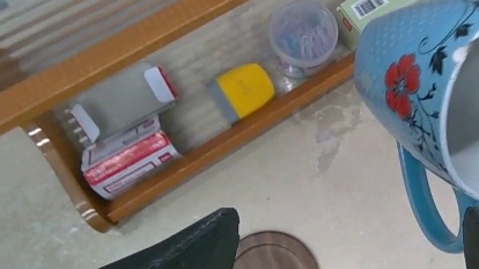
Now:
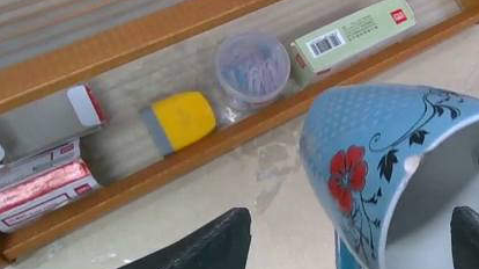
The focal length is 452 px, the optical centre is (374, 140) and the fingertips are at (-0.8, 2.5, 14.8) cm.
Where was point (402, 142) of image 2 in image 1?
[448, 38]
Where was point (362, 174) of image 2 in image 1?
[416, 76]
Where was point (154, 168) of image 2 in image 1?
[224, 136]
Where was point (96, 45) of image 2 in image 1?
[159, 21]
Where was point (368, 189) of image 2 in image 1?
[423, 88]
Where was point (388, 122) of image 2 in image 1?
[432, 26]
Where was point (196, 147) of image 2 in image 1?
[259, 114]
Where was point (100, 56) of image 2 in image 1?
[163, 29]
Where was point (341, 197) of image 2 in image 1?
[399, 105]
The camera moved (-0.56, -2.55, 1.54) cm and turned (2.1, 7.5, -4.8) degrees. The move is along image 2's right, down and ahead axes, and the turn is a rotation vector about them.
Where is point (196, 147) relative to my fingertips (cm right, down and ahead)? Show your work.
Same point in image 1: (259, 114)
Lens distortion: small
Corrected for the turn = (259, 114) rotated by (-2.1, -7.5, 4.8) degrees = (196, 117)
Shift in y = 117 - 147 = -30 px
Pixels from centre = 117 - 140 = -23 px
Depth = (focal length * move down - pixels from centre * move ahead) / shift = (452 * (-2.55) - (-23) * 1.54) / (-30) = (-1152.6 - (-35.42)) / (-30) = -1117.18 / (-30) = 37.2 cm
Right of the camera = (x - centre x) * depth / focal length = (196 - 374) * 37.2 / 452 = -14.6 cm
Down from the camera = (y - centre y) * depth / focal length = (147 - 140) * 37.2 / 452 = 0.6 cm
From the fingertips = (right, down, depth) - fingertips = (-14.6, 0.6, 37.2) - (-0.8, 2.5, 14.8) = (-13.8, -1.9, 22.4) cm
Between the fingers? no
